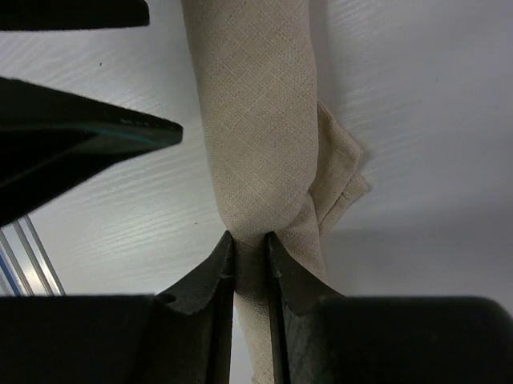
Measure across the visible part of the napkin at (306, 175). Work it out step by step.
True size ≈ 6.5 cm
Edges: (215, 194), (357, 166)
Size in the image = √((357 − 215)² + (194 − 166)²) = 145 px
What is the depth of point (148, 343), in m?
0.034
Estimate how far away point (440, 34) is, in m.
0.116
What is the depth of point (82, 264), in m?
0.243
